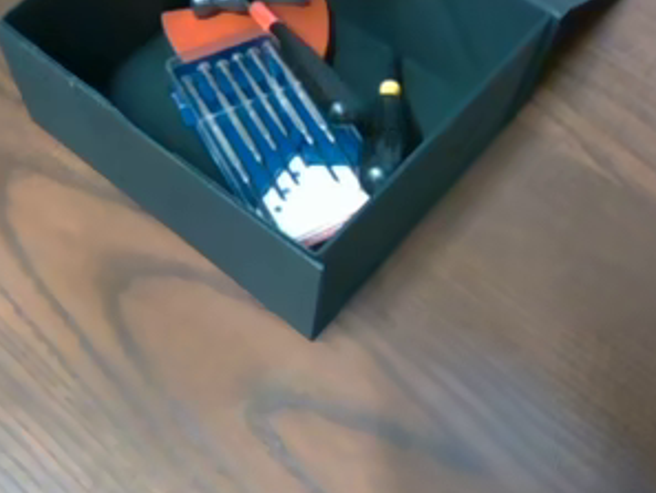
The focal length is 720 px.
1. What depth does the camera see the packet at pixel 259,116 at?
around 37.4 centimeters
2. What is the direct line distance between the point at 12,175 and the point at 381,138?
around 19.7 centimeters
3. How far back from the lens is the container at pixel 228,261?
around 34.2 centimeters
